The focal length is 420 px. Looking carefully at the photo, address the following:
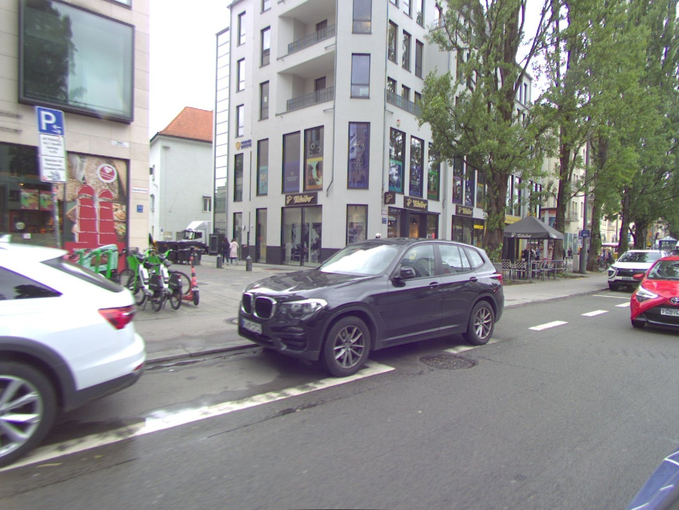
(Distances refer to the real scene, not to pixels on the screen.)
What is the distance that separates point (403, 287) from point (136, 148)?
1264 centimetres

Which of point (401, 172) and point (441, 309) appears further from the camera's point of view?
point (401, 172)

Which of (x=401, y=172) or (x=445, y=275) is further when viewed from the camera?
(x=401, y=172)

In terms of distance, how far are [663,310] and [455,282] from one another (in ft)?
14.8

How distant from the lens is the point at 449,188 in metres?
28.1

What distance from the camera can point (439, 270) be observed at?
6.29m

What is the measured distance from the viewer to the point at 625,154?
22.4 metres

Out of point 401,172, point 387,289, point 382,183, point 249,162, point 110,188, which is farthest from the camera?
point 249,162

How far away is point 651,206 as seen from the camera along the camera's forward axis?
33475 mm

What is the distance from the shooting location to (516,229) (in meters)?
20.4

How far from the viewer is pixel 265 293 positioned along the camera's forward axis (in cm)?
517

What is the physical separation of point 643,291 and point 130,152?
50.1 feet

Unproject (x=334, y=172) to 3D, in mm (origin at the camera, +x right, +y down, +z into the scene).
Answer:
(-282, -4287, 22800)

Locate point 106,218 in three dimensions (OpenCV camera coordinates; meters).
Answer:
(-7.94, -1.19, 14.35)

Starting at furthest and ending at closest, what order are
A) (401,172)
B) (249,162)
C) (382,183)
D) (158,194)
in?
(158,194)
(249,162)
(401,172)
(382,183)

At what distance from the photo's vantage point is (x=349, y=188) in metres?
22.8

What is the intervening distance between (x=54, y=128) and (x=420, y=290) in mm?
6691

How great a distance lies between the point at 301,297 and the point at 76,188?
40.1ft

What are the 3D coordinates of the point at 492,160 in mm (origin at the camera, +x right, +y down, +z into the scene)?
(5882, -3496, 16160)

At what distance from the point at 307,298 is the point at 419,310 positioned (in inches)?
69.5

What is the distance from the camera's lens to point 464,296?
21.2 feet

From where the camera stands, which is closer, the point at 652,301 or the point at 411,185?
the point at 652,301

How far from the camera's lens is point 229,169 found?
32725mm
